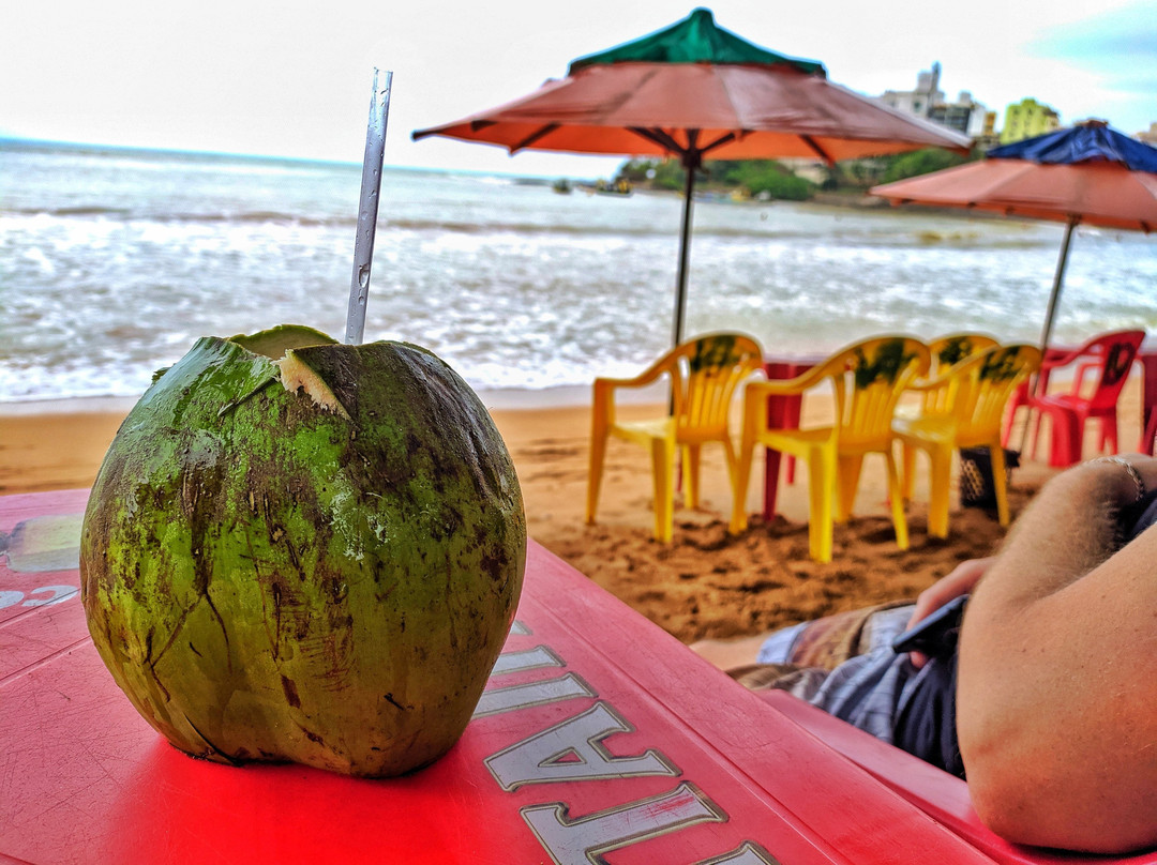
[INFO] the black phone distance from viewpoint (inches): 46
